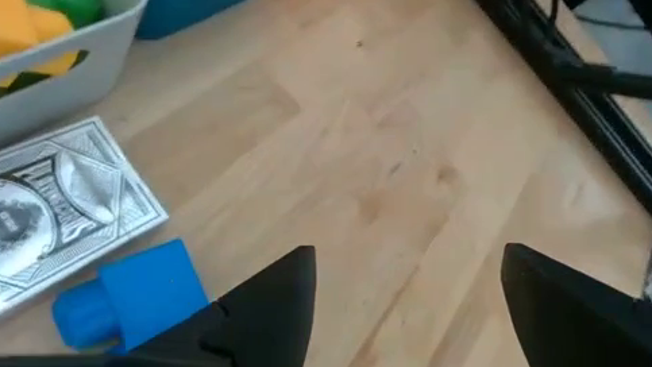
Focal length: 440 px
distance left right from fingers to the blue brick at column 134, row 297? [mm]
Left: 115 millimetres
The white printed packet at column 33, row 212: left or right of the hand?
Left
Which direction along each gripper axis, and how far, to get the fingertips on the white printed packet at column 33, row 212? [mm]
Left: 162 millimetres / down: 24 millimetres / forward: 82 millimetres
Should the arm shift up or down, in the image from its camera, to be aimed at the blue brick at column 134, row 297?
Down
